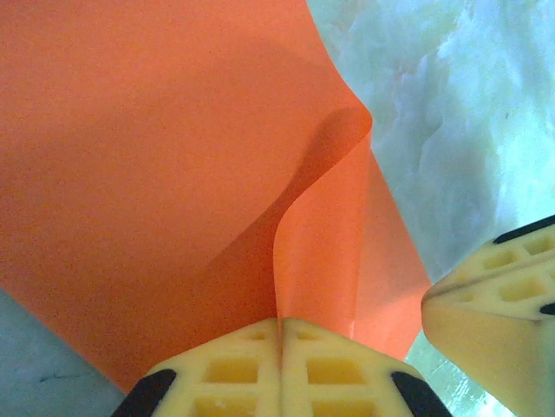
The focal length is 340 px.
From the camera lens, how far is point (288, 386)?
0.06 meters

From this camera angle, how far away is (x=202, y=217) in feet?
0.27

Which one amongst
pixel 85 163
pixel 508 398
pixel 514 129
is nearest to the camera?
pixel 85 163

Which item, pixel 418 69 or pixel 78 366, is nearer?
pixel 78 366

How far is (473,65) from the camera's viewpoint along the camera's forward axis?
0.522ft

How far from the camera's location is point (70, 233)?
0.216 ft

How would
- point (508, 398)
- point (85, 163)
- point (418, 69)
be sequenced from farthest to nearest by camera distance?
point (418, 69)
point (508, 398)
point (85, 163)

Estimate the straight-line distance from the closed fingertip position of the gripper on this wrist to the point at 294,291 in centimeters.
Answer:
0.7

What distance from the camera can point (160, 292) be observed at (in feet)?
0.25

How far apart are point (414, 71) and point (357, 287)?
85 mm

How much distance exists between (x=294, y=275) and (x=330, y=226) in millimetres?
19

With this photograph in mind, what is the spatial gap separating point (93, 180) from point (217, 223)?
2.9 cm

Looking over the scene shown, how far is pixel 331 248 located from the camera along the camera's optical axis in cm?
10.5

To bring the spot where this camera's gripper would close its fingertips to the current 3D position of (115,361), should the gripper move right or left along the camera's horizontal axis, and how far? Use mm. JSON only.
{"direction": "left", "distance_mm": 35}

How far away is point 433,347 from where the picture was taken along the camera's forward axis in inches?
5.76

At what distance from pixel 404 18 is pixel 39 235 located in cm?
13.5

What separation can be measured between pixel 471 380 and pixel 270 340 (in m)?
0.15

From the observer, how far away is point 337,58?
0.11 metres

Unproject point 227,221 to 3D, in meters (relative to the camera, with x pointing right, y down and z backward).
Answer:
(-0.013, 0.003, -0.086)

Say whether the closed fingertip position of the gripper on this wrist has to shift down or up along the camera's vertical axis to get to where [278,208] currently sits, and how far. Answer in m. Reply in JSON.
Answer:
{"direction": "up", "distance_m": 0.030}

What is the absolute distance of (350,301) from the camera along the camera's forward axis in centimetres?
11.2

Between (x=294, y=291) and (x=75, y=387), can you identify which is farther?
(x=294, y=291)

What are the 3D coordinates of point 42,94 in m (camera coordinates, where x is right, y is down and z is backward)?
(-0.043, -0.021, -0.062)

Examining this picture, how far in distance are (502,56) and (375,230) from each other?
134 mm

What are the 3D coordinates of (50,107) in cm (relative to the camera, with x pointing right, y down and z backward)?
(-4.2, -1.9, -6.3)

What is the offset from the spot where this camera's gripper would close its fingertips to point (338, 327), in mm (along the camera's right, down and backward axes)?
(18, 8, -13)

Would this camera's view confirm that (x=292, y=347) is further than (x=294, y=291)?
No
